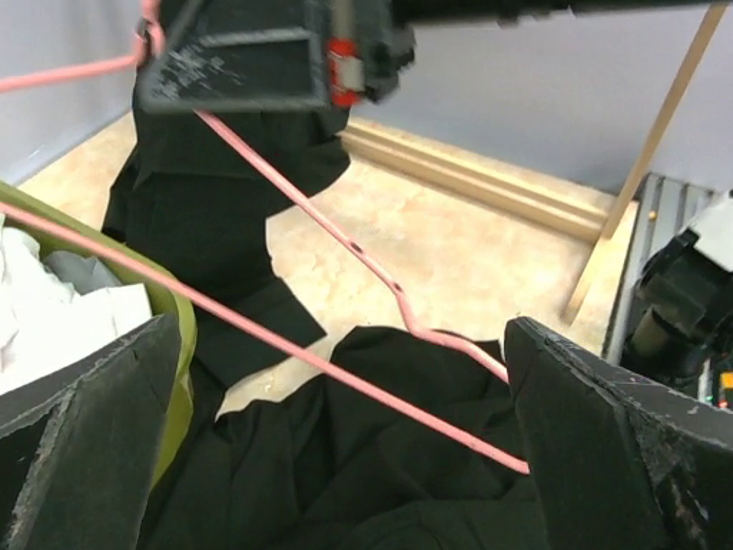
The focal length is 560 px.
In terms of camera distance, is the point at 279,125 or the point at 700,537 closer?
the point at 700,537

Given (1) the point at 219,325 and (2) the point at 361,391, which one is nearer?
(2) the point at 361,391

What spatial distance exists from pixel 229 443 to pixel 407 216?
1.199ft

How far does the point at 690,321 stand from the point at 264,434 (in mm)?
345

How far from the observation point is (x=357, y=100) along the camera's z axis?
6.89 inches

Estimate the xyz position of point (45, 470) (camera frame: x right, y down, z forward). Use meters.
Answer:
(-0.048, 0.029, 0.082)

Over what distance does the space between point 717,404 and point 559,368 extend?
1.693 ft

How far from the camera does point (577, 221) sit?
2.154 ft

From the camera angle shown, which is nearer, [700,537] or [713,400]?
[700,537]

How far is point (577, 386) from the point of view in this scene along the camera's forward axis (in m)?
0.105

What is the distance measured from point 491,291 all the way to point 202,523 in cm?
36.8

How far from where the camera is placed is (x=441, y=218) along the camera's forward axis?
0.684 meters

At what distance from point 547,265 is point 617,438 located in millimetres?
573

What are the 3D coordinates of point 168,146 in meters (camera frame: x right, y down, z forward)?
(-0.173, -0.112, 0.476)

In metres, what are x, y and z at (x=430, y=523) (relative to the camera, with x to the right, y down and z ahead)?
(0.041, 0.159, 0.364)

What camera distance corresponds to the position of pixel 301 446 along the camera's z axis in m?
0.443

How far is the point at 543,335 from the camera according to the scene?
126mm

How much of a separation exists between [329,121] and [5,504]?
687 millimetres

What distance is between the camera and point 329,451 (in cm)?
44.1

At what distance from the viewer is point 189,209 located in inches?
19.35

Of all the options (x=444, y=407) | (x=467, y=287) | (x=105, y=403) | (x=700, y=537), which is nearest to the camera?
(x=700, y=537)

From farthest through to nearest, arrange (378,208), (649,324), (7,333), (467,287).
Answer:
1. (378,208)
2. (467,287)
3. (649,324)
4. (7,333)

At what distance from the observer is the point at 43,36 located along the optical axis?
68.9 centimetres
